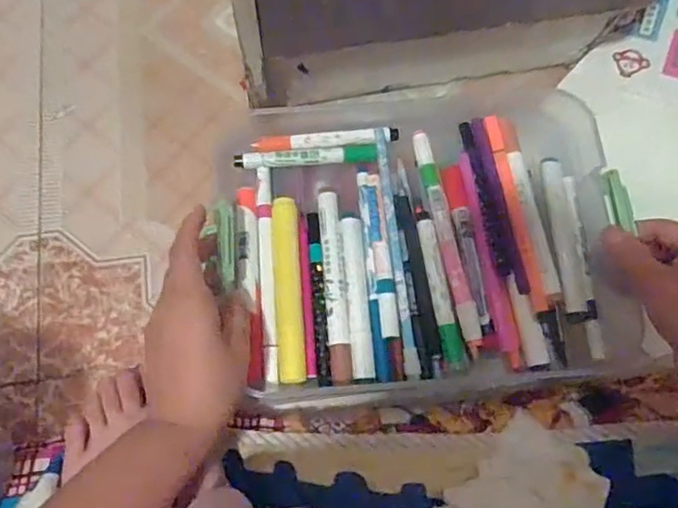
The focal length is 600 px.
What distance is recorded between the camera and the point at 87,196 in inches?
20.28

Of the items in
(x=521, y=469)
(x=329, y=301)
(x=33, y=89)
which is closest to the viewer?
(x=521, y=469)

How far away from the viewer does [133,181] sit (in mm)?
520

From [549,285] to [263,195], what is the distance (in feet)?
0.72

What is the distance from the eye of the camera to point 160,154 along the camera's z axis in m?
0.53

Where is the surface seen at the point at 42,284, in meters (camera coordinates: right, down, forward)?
(-0.241, 0.024, 0.488)

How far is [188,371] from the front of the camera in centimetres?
34.7

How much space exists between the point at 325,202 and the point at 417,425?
17.2cm

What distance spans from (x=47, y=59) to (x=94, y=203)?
0.15 meters

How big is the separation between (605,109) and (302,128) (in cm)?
27.5

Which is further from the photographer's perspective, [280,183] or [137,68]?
[137,68]

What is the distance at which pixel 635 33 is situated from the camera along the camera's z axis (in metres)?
0.54

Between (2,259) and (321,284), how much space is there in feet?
0.89

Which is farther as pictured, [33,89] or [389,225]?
[33,89]

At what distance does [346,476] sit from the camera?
1.300ft

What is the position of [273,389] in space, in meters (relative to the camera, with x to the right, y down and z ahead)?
(-0.045, 0.093, 0.411)

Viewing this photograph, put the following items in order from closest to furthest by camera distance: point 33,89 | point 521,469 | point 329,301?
point 521,469, point 329,301, point 33,89

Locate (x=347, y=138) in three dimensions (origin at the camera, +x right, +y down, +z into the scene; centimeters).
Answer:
(0.7, -9.0, 47.0)

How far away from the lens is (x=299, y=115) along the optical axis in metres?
0.52

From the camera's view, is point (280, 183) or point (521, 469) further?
point (280, 183)

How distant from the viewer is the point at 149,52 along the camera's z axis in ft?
1.85

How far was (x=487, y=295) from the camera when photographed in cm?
42.3

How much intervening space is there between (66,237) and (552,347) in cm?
39.4
